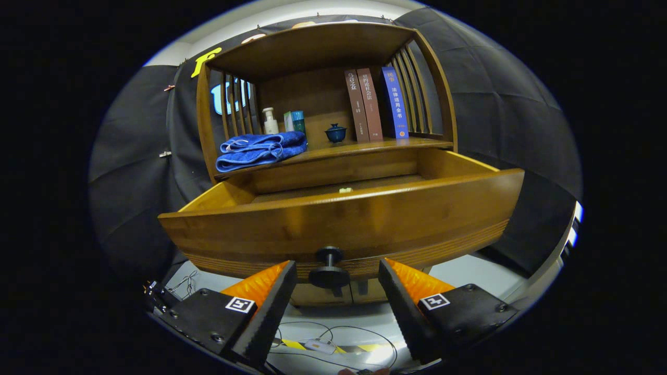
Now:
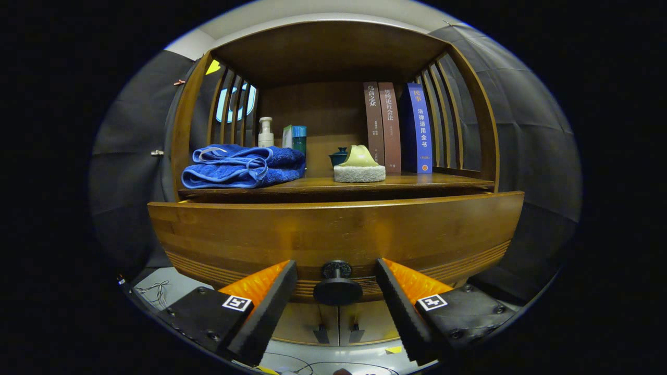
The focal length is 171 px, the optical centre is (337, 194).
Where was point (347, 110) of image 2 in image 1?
[334, 92]
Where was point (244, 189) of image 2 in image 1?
[268, 164]
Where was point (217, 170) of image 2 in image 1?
[244, 155]
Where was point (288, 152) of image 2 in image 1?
[293, 134]
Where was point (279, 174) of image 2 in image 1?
[290, 151]
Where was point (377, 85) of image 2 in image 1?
[355, 72]
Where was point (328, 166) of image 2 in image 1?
[324, 139]
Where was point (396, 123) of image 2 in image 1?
[374, 101]
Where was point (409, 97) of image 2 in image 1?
[384, 78]
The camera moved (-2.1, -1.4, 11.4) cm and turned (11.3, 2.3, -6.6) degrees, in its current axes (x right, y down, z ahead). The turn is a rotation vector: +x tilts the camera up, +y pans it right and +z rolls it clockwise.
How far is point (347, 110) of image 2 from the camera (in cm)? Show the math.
Match in image 1: (334, 92)
Lens distortion: too large to triangulate
Depth ~ 48.7 cm
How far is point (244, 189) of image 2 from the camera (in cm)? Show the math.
Match in image 1: (268, 164)
Lens distortion: too large to triangulate
Depth ~ 19.0 cm
